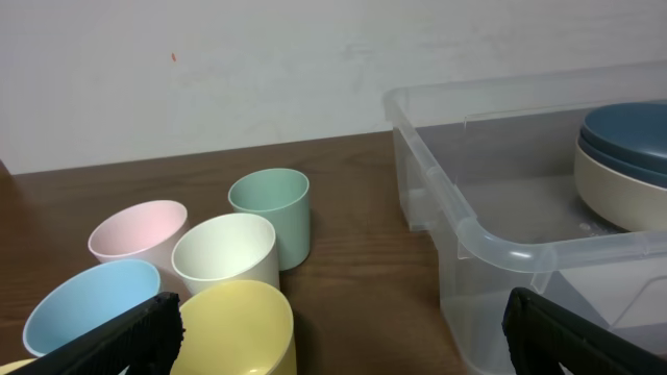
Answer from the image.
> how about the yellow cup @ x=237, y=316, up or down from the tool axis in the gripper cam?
down
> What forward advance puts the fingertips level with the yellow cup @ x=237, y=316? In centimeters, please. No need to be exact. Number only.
9
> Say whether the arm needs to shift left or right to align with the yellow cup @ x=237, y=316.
left
